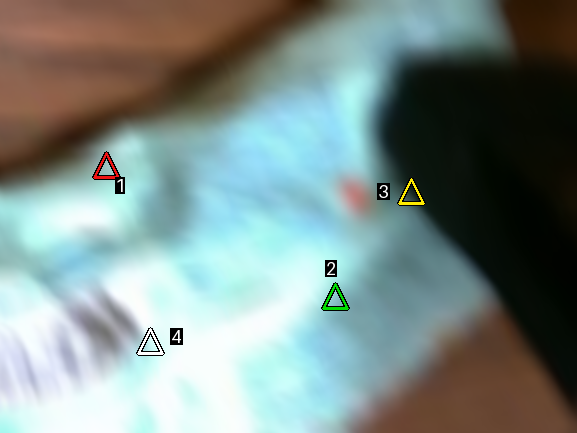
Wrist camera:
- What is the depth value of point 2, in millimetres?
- 171 mm
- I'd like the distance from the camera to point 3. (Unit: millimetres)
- 168 mm
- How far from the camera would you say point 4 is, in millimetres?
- 149 mm
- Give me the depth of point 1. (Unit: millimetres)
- 152 mm
